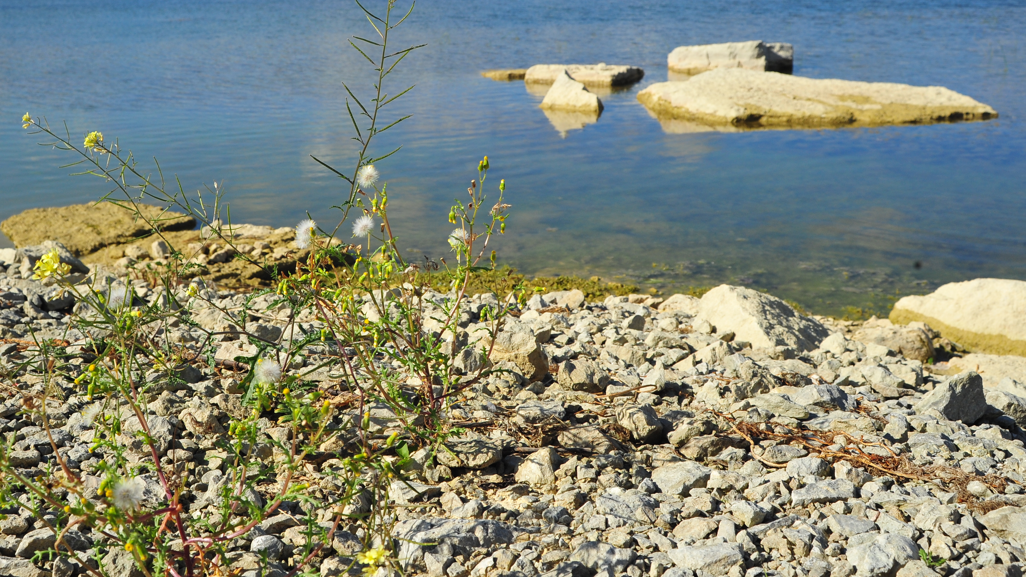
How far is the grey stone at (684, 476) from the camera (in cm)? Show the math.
Endpoints: (651, 474), (708, 480)
Actual size ≈ 23.8 cm
Apparent size = √((708 − 651)² + (480 − 474)²) = 57 px
Focal length ≈ 790 px
Depth = focal length × actual size ÷ apparent size = 790 × 23.8 ÷ 57 = 329.9 cm
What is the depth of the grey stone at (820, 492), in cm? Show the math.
Endpoints: (791, 496), (855, 486)
Actual size ≈ 25.7 cm
Apparent size = √((855 − 791)² + (496 − 486)²) = 65 px
Depth = focal length × actual size ÷ apparent size = 790 × 25.7 ÷ 65 = 312.4 cm
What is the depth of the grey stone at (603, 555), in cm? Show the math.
Endpoints: (572, 552), (630, 564)
Actual size ≈ 20.6 cm
Apparent size = √((630 − 572)² + (564 − 552)²) = 59 px
Depth = focal length × actual size ÷ apparent size = 790 × 20.6 ÷ 59 = 275.8 cm
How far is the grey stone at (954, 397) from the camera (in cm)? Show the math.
Endpoints: (914, 405), (986, 405)
Actual size ≈ 37.4 cm
Apparent size = 986 − 914 = 72 px
Depth = focal length × actual size ÷ apparent size = 790 × 37.4 ÷ 72 = 410.4 cm
